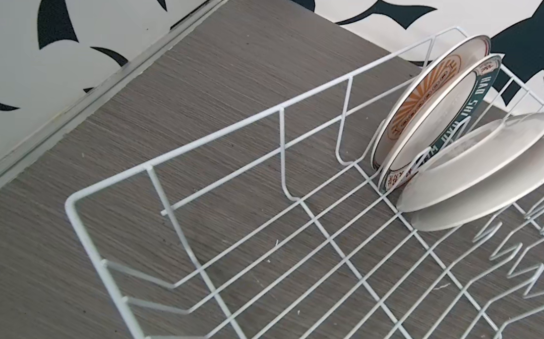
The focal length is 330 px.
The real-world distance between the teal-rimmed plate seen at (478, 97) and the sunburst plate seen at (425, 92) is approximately 12.3 centimetres.
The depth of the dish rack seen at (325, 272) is 33.7 centimetres.
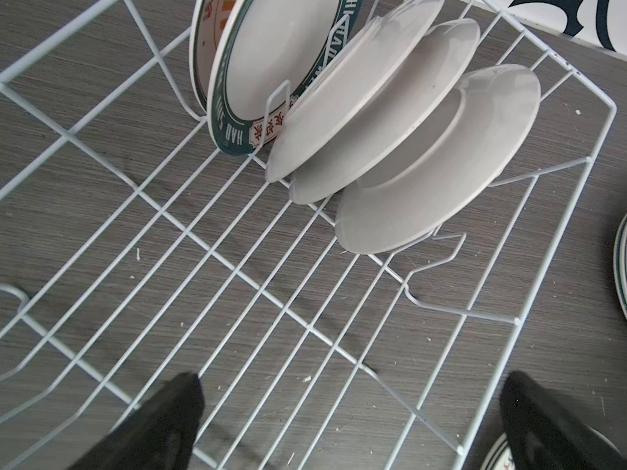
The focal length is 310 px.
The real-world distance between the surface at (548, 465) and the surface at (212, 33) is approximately 22.0 centimetres.
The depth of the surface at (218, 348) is 27.5 centimetres.
